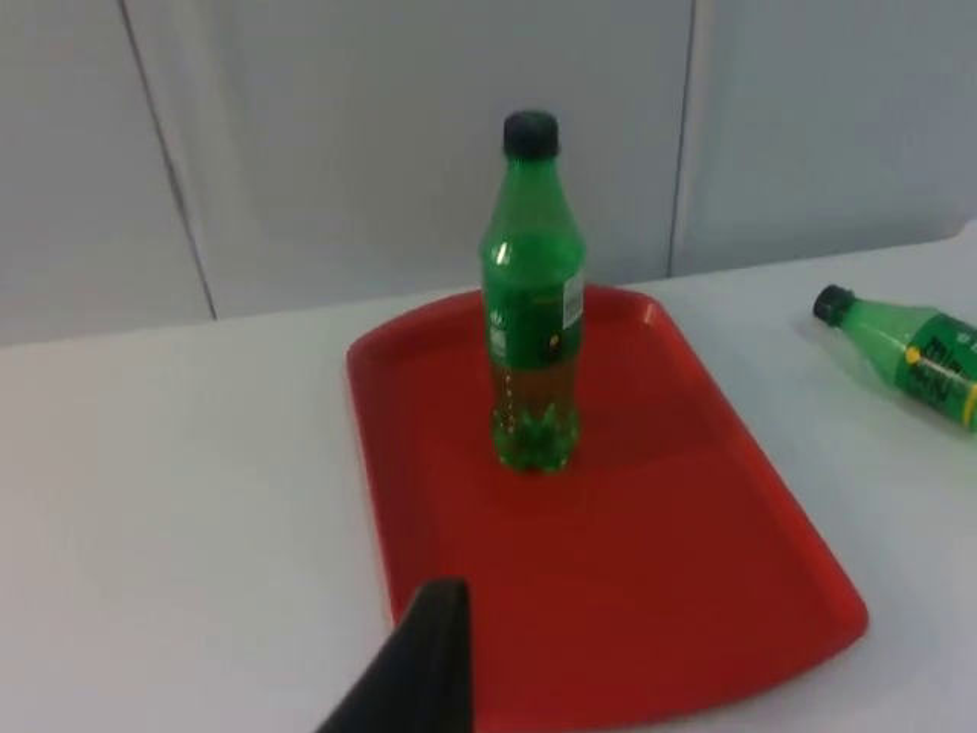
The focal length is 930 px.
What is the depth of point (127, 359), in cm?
73.1
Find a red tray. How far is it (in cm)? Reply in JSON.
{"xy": [652, 581], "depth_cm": 54.8}
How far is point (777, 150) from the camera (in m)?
0.775
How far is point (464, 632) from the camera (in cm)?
10.2
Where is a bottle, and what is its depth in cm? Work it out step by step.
Location: (535, 251)
Edges: (483, 290), (582, 290)
Apparent size = 582 - 483 = 99 px
Physical size ~ 5.7 cm
Depth = focal length * physical size / apparent size = 930 * 5.7 / 99 = 53.5 cm
